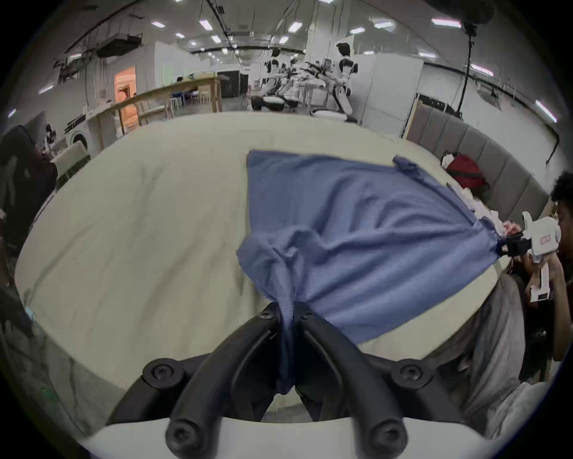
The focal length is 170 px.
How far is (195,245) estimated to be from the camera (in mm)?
170

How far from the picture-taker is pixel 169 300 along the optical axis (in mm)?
125

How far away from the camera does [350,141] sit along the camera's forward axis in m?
0.540

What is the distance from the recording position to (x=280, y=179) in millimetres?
249

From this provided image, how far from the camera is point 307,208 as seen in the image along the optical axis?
20.9cm

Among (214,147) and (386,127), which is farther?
(386,127)

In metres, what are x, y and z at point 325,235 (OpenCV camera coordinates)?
(0.042, 0.006, 0.182)

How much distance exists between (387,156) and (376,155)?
6.9 cm

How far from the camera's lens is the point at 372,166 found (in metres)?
0.371

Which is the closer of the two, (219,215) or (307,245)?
(307,245)

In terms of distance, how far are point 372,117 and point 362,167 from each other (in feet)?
10.538

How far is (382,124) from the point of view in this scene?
2.318m

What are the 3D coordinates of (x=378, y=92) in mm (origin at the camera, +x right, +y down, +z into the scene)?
(1639, -2468, 2076)

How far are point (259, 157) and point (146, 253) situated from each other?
0.814ft

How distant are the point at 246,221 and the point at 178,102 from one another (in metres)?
6.897

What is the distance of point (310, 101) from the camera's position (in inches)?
135.69

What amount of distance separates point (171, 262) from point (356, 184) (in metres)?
0.306

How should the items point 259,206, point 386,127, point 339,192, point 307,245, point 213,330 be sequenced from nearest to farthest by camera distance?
point 213,330 < point 307,245 < point 259,206 < point 339,192 < point 386,127

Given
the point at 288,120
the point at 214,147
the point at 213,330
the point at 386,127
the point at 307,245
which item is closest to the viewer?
the point at 213,330

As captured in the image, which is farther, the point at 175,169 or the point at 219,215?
the point at 175,169

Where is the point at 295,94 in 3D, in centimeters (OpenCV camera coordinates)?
(24.4, -372.0, 371.1)

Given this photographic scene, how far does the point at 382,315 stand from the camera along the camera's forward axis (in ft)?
0.423

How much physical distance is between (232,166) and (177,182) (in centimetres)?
10.7
